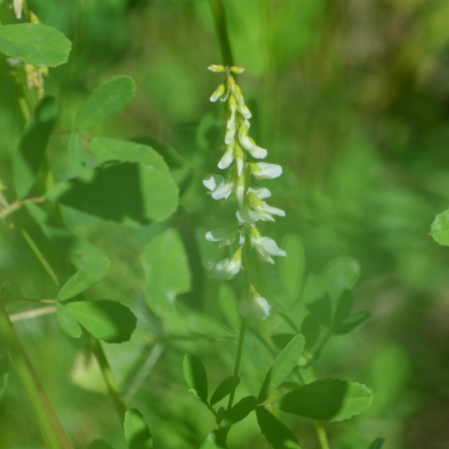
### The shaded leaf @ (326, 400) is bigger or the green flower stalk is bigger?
That's the green flower stalk.

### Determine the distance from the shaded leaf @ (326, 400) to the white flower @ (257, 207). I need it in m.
About 0.037m apart.

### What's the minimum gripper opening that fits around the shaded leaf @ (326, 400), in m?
0.007m wide.

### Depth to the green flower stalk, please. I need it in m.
Approximately 0.120m.

